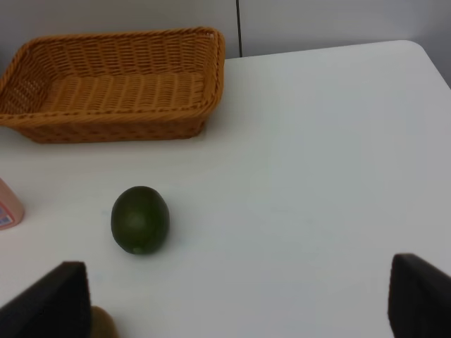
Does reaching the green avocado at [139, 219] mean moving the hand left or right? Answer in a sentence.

From the hand's current position, the green avocado at [139, 219] is to the left.

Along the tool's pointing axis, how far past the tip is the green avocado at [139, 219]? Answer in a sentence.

To be level with the green avocado at [139, 219], the gripper must still advance 26.1 cm.

